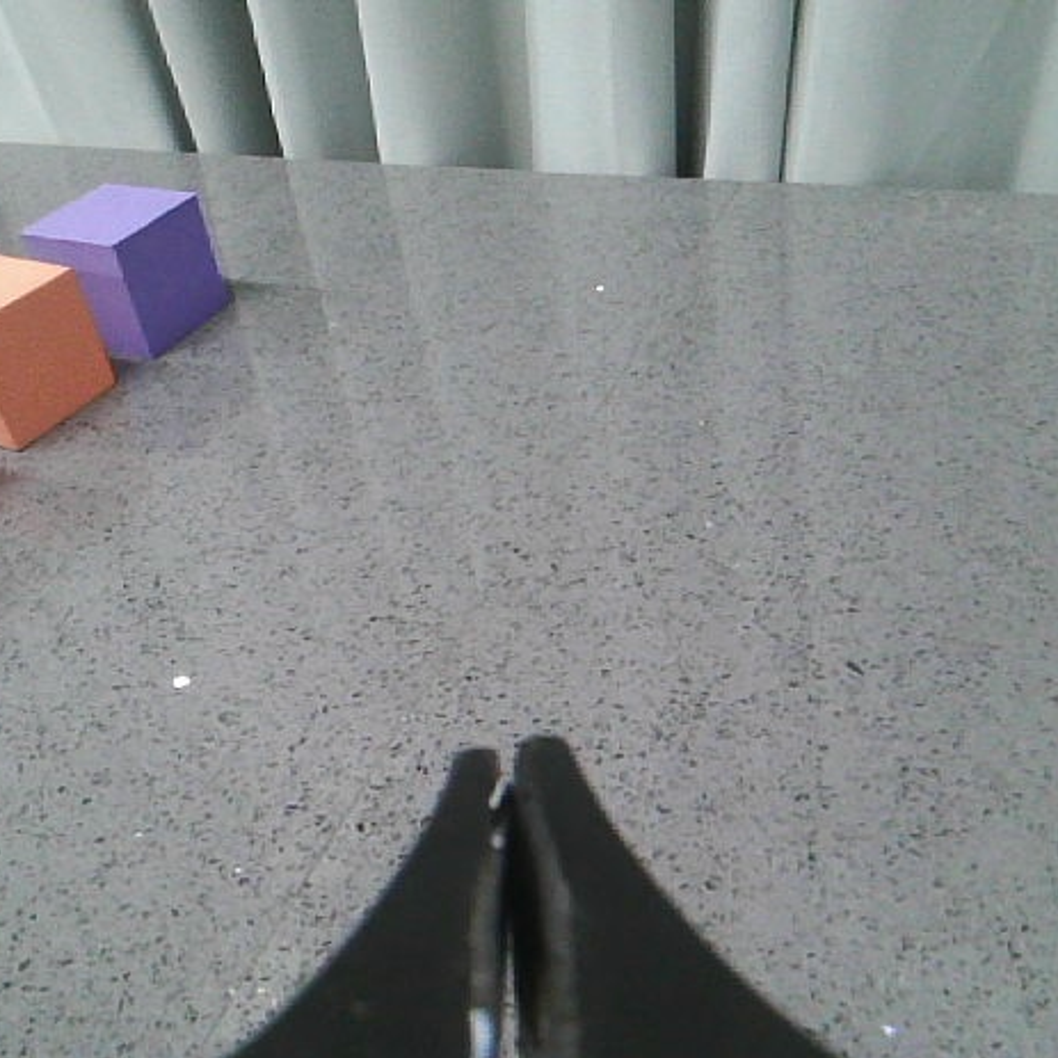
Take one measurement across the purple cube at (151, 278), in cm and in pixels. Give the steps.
Real size ≈ 8.2 cm
Opposite edges: (89, 192), (189, 331)
Size in the image = sqrt((189 - 89)^2 + (331 - 192)^2) = 171 px
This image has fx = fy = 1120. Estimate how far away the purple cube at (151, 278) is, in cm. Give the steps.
Distance = focal length * real size / size in the image = 1120 * 8.2 / 171 = 53.7 cm
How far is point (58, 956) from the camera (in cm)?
29.4
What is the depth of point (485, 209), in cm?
64.0
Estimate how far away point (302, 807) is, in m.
0.322
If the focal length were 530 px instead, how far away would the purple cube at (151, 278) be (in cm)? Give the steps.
Distance = focal length * real size / size in the image = 530 * 8.2 / 171 = 25.4 cm
